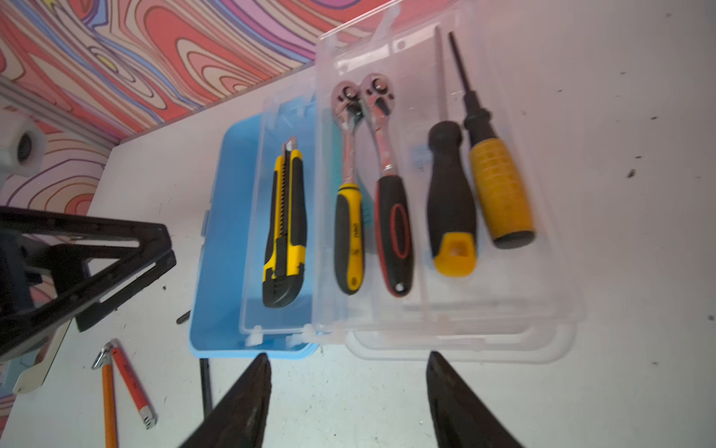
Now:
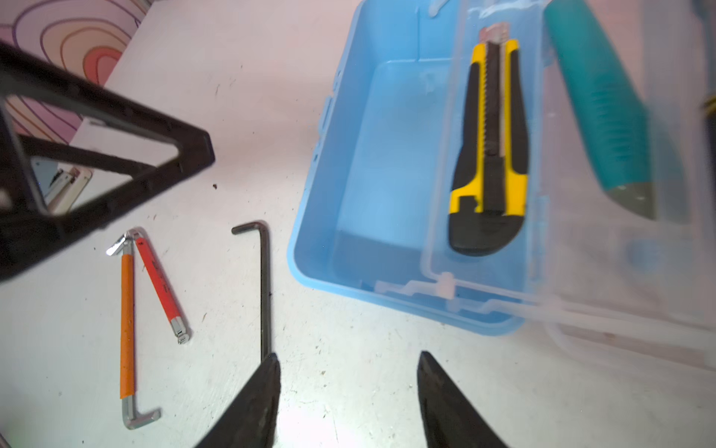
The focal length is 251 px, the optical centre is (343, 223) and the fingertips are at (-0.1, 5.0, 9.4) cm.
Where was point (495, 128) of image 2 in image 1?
[286, 215]
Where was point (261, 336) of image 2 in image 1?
[203, 403]
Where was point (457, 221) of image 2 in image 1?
[265, 287]
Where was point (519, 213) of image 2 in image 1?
[294, 273]
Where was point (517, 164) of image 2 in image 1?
[294, 238]
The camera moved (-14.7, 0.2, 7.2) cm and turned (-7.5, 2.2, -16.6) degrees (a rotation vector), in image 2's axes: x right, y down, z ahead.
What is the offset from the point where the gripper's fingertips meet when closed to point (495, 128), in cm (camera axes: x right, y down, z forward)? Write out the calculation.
In image 1: (286, 215)
Lens distortion: small
With the camera's turn undone = (286, 215) rotated by (7.5, -2.2, 16.6) degrees = (284, 164)
Parallax in x = 284 − 495 = -211 px
Pixels from centre = 284 − 343 = -59 px
Depth = (focal length × move right − pixels from centre × move ahead) ÷ parallax = (251 × (-14.7) − (-59) × 7.2) ÷ (-211) = (-3689.7 − (-424.8)) ÷ (-211) = -3264.9 ÷ (-211) = 15.5 cm
Right of the camera ≈ 9.4 cm
Down from the camera ≈ -5.5 cm
Offset = (right, down, depth) − fingertips = (9.4, -5.5, 15.5) − (-0.1, 5.0, 9.4) = (9.5, -10.5, 6.1) cm
If I closed now, would that point be between the fingertips? no
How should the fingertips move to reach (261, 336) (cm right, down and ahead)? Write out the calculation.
In image 1: (203, 403)
Lens distortion: small
With the camera's turn undone = (203, 403) rotated by (7.5, -2.2, 16.6) degrees = (161, 316)
Parallax in x = 161 − 261 = -100 px
Pixels from centre = 161 − 343 = -182 px
Depth = (focal length × move right − pixels from centre × move ahead) ÷ parallax = (251 × (-14.7) − (-182) × 7.2) ÷ (-100) = (-3689.7 − (-1310.4)) ÷ (-100) = -2379.3 ÷ (-100) = 23.8 cm
Right of the camera ≈ -7.8 cm
Down from the camera ≈ 10.0 cm
Offset = (right, down, depth) − fingertips = (-7.8, 10.0, 23.8) − (-0.1, 5.0, 9.4) = (-7.7, 5.0, 14.4) cm
If I closed now, would that point be between the fingertips? no
